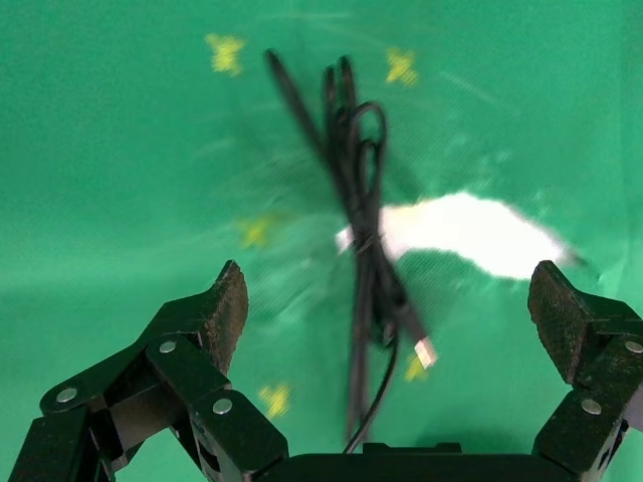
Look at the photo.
### Distance of the spot at pixel (183, 406) from the lens?
A) 87 mm
B) 56 mm
A)

### camera to the spot at pixel (5, 163) longer than camera to the spot at pixel (607, 444)?
A) No
B) Yes
B)

### camera to the spot at pixel (510, 280) distance pls
A) 183 mm
B) 97 mm
C) 51 mm
D) 346 mm
A)

### What's the camera depth reading for the spot at pixel (258, 368)?
A) 186 mm
B) 401 mm
A)

### What's the distance to the spot at pixel (411, 402) from the camera position?
A) 102 mm
B) 188 mm
B)

### How far away does the spot at pixel (564, 178) sit from the point where this was shot?
A) 178 mm
B) 85 mm
A)

